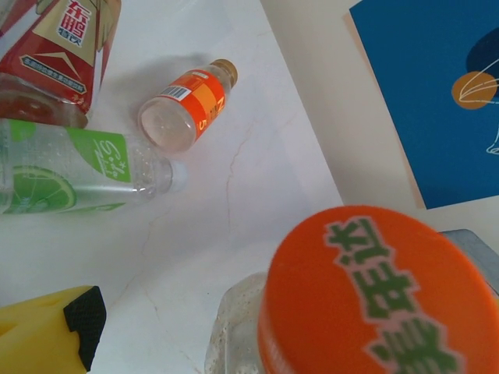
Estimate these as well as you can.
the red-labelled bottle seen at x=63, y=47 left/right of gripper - Left
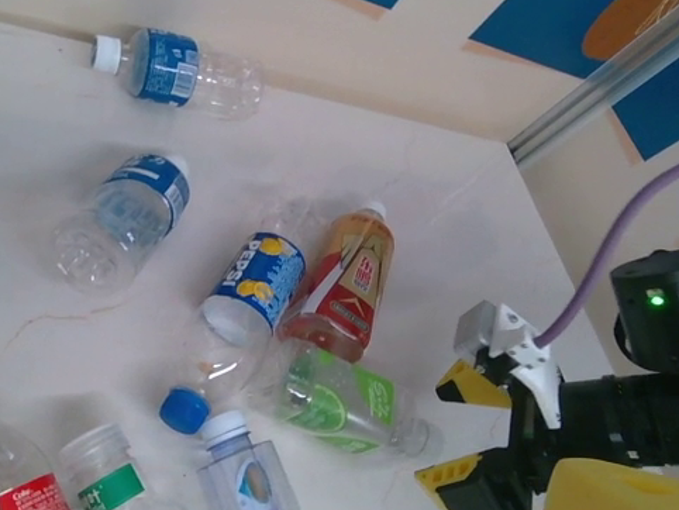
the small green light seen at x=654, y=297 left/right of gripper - Right
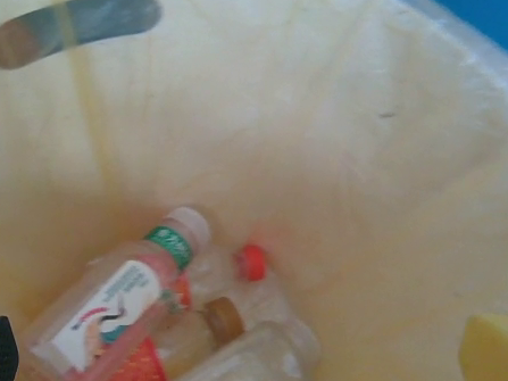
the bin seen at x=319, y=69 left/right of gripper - Right
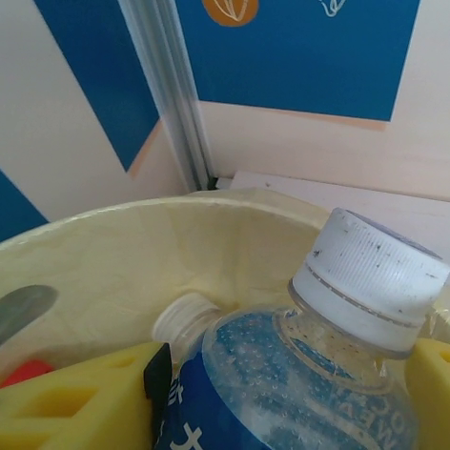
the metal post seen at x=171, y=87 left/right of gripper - Left
